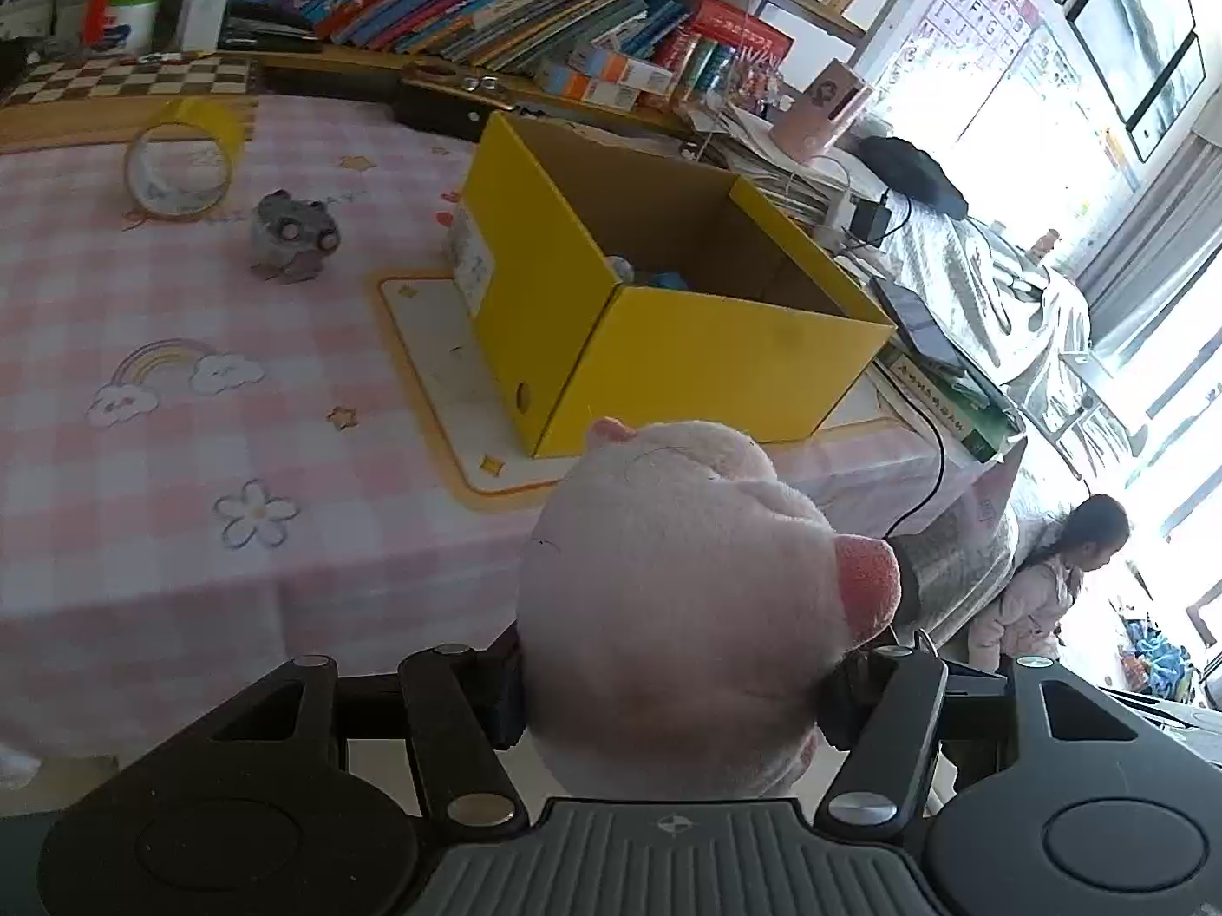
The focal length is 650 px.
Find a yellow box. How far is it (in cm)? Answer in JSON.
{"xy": [660, 325], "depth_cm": 31.4}
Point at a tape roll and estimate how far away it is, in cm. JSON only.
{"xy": [179, 160], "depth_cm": 37.6}
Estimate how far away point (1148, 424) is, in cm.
217.1
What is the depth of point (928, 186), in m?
1.415
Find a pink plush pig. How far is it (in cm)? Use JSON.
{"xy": [686, 585], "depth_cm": 10.3}
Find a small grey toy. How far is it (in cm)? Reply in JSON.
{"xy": [291, 230], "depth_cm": 32.2}
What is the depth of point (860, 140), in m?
1.473
